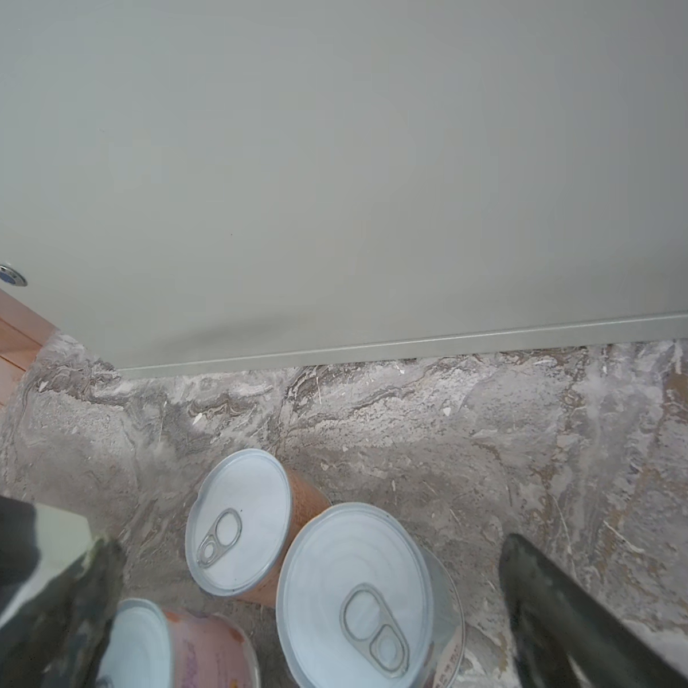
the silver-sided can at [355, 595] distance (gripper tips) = 9.8 centimetres
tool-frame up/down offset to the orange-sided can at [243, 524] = down by 10.1 centimetres
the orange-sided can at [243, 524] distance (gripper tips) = 14.0 centimetres
